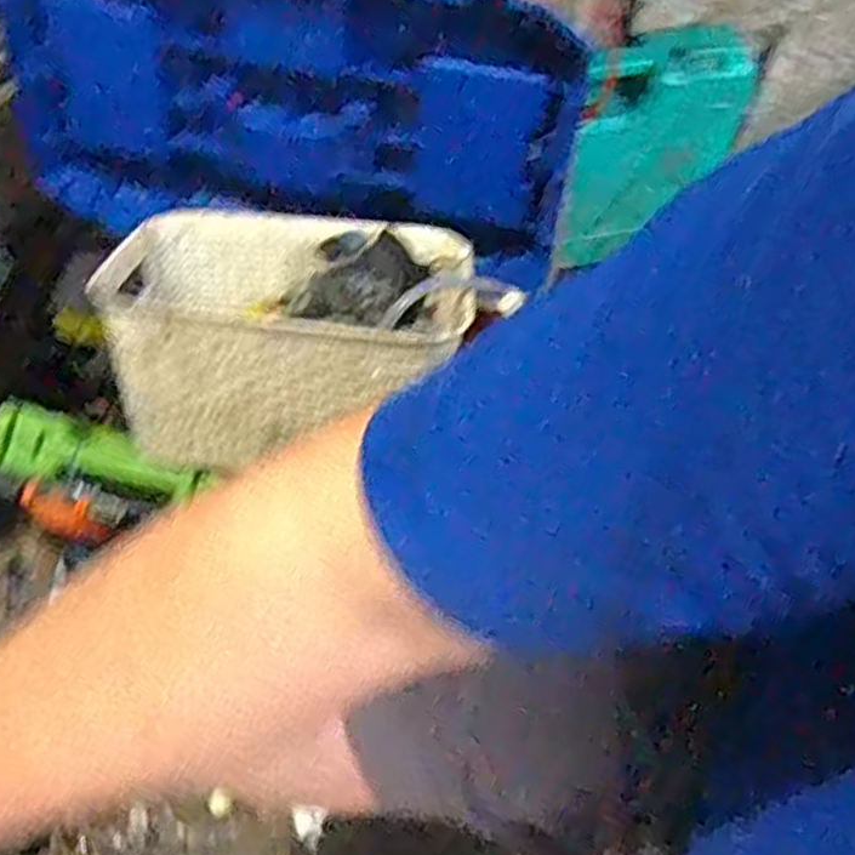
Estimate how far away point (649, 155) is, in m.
0.873
